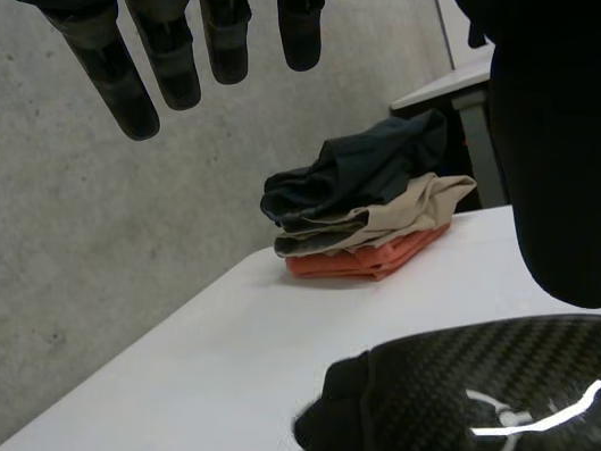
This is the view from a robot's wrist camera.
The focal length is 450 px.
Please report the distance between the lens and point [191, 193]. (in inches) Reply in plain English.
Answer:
The distance between the lens and point [191, 193] is 33.7 in.
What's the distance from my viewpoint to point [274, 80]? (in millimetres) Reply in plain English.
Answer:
Point [274, 80] is at a depth of 1128 mm.
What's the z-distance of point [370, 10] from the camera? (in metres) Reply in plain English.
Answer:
Point [370, 10] appears at a camera distance of 1.705 m.
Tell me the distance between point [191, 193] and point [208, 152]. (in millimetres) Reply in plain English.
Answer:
Between point [191, 193] and point [208, 152], the distance is 101 mm.
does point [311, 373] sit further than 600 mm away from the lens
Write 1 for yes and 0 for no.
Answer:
0
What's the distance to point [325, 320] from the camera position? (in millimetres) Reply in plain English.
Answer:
The range from the camera to point [325, 320] is 530 mm.
